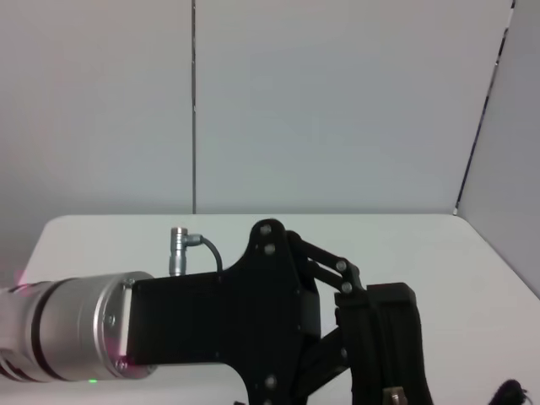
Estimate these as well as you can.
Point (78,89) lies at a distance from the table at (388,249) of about 44.3 cm.
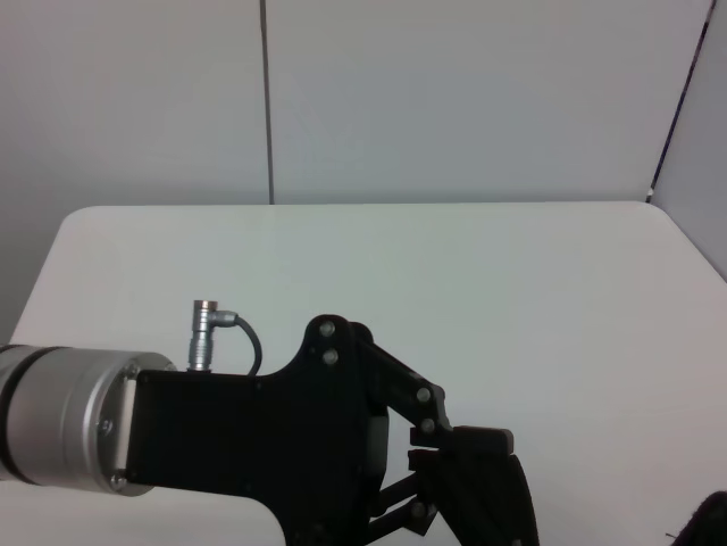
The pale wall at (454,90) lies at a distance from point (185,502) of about 42.8 cm.
